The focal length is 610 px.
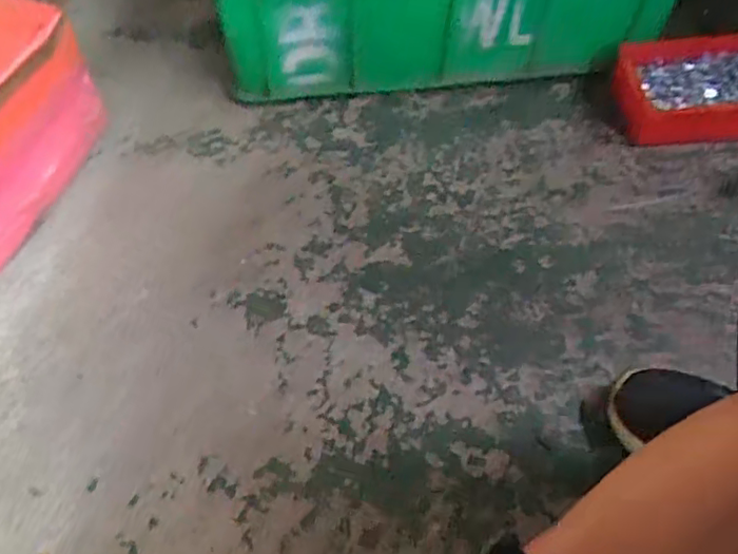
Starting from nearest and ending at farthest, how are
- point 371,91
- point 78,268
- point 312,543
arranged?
point 312,543
point 78,268
point 371,91

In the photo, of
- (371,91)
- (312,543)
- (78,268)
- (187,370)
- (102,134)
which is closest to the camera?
(312,543)

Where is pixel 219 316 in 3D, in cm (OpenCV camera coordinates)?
(-17.6, 4.6, 70.2)

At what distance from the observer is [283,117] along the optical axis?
3.008ft

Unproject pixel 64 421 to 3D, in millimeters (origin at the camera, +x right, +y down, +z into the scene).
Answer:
(-329, 156, 620)

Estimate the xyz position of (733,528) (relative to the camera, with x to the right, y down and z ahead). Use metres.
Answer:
(0.190, 0.133, 0.342)

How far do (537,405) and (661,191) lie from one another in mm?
368

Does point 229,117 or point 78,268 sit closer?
point 78,268

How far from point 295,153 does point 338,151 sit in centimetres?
6.0

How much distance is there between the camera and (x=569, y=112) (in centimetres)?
94.0

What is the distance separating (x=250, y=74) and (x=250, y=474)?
57.4cm

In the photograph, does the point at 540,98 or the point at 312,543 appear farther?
the point at 540,98

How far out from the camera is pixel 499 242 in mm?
786

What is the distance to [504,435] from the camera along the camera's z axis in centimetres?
62.9

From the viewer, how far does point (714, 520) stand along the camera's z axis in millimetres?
341

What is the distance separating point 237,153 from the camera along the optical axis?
2.867 feet

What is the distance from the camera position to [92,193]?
793 millimetres

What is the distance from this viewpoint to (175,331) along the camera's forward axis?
68.2cm

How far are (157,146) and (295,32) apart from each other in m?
0.25

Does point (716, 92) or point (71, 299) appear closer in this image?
point (71, 299)

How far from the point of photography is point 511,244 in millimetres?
786

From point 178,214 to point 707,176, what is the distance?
2.212ft

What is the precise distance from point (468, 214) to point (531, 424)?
0.29m
